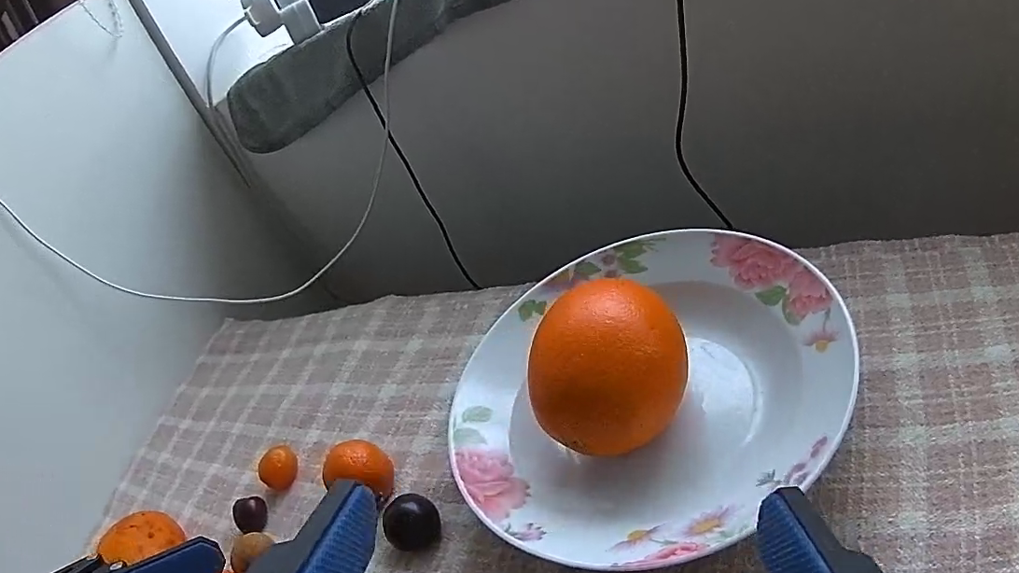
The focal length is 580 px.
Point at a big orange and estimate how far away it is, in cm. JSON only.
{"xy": [607, 380], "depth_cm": 20.2}
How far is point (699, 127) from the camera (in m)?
0.388
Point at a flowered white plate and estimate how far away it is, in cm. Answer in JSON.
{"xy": [802, 403], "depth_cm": 20.9}
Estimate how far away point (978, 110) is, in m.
0.302
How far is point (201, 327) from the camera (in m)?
0.525
